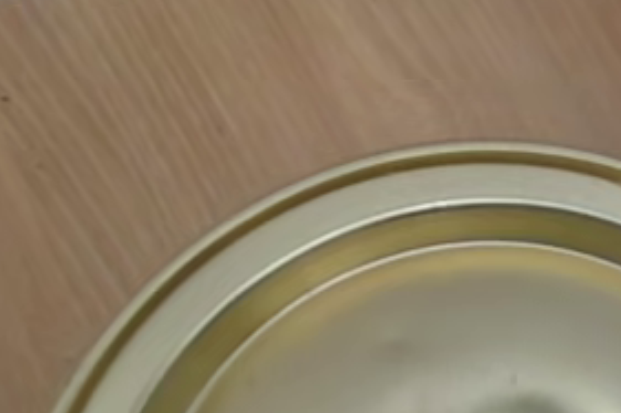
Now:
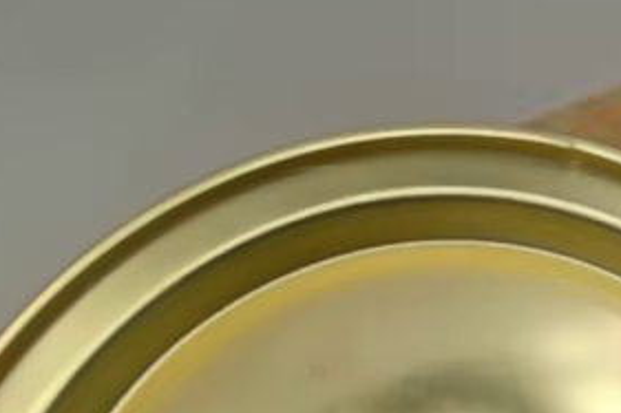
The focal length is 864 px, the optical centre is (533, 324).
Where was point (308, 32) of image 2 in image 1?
out of view
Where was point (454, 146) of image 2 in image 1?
moved
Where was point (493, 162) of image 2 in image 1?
moved
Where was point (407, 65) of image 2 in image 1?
out of view
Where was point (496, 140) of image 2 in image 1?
moved
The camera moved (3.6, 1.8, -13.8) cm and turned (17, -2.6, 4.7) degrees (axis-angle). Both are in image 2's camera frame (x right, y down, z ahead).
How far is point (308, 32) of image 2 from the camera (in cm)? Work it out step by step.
Match in image 1: out of view, so can't triangulate
Depth by eye ≈ 36.0 cm
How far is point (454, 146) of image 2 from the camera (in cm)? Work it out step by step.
Match in image 1: it moved, so can't triangulate
Depth by eye ≈ 16.1 cm
